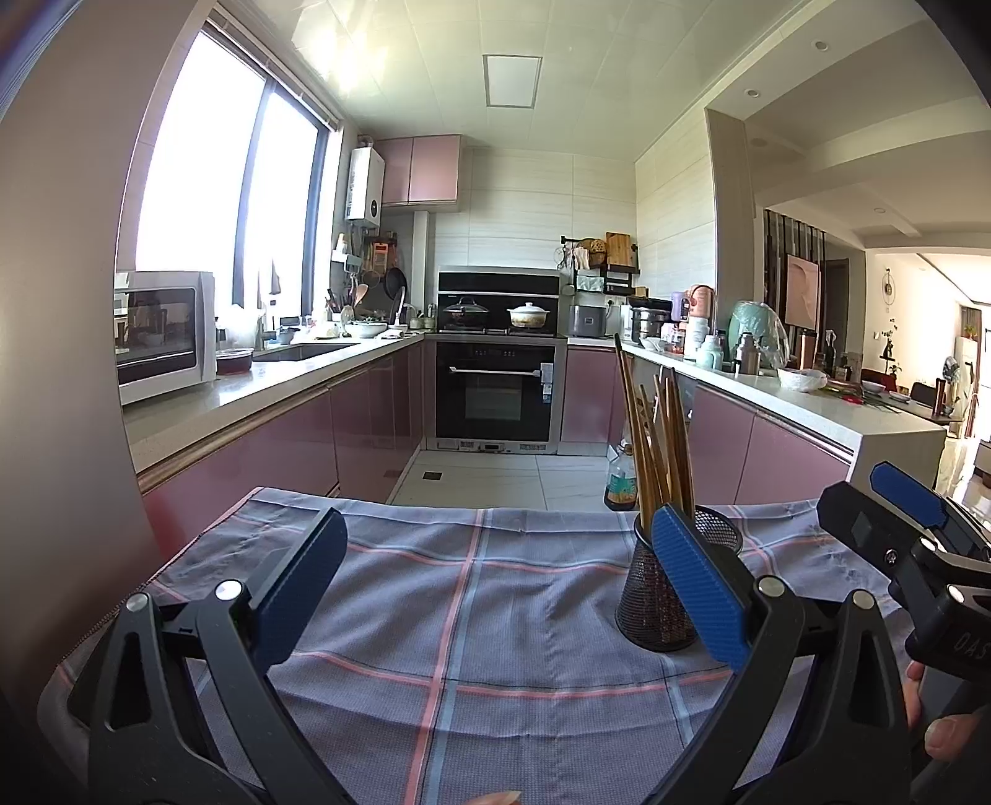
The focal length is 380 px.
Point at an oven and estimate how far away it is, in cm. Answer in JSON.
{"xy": [497, 389], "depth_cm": 246.4}
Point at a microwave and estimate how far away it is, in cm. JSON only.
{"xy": [173, 361], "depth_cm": 56.0}
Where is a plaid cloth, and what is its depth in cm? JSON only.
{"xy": [462, 661], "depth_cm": 23.3}
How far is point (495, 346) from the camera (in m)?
2.393
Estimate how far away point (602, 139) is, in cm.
222.4
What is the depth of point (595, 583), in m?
0.323
